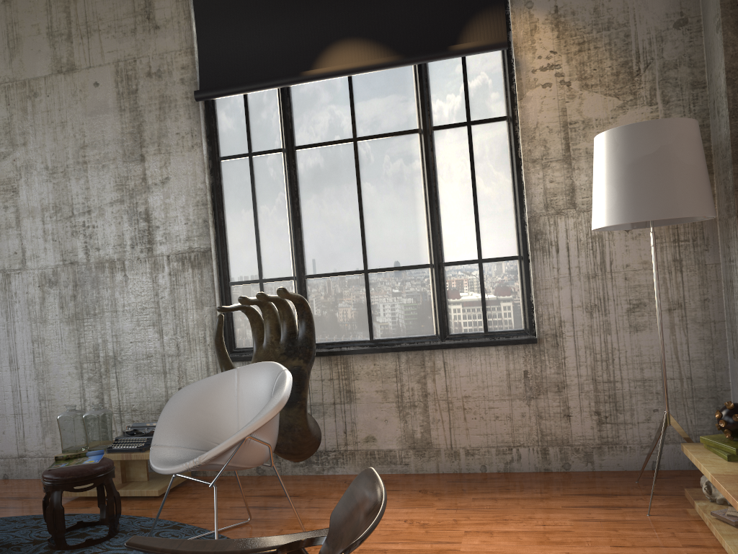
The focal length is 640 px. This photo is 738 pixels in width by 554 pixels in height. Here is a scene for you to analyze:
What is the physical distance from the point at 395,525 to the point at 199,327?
2.39 meters

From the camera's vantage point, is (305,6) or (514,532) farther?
(305,6)

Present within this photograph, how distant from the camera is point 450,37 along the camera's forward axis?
4678 millimetres

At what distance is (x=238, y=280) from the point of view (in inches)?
208

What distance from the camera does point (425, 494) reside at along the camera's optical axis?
4.36m

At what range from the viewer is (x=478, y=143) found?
15.7 ft

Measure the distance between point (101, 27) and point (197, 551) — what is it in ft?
15.6

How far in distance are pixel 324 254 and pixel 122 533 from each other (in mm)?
2435

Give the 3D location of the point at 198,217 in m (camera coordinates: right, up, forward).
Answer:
(-1.40, 0.66, 5.24)

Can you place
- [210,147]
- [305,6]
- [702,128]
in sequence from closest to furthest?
1. [702,128]
2. [305,6]
3. [210,147]

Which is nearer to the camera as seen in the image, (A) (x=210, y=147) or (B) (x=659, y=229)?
(B) (x=659, y=229)

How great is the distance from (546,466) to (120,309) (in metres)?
3.67

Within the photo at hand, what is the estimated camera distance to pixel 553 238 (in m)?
4.58

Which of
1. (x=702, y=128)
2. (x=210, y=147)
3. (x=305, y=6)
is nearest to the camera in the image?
(x=702, y=128)

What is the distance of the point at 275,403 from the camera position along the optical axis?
10.9 feet

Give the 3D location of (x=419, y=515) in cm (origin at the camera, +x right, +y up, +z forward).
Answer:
(32, -135, 396)

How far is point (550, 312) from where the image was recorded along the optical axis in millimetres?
4601

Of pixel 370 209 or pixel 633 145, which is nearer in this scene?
pixel 633 145

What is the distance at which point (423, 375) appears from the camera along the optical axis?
15.9ft

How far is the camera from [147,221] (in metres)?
5.35

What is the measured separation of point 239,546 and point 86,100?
4.53m

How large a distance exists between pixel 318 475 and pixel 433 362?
1286 millimetres

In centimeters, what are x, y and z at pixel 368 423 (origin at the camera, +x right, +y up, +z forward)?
(0, -97, 494)
